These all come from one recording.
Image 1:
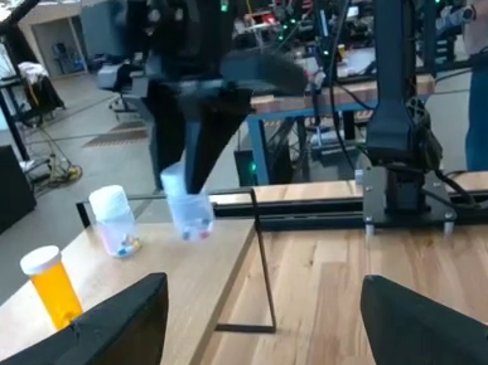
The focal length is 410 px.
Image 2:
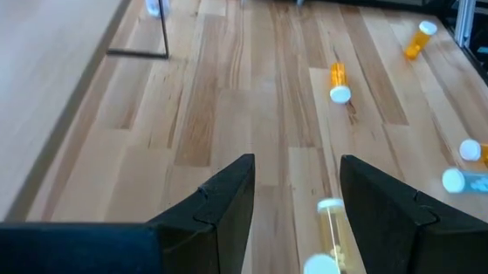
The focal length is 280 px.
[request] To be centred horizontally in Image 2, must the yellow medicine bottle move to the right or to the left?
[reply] Left.
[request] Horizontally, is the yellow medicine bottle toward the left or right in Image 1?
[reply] Left.
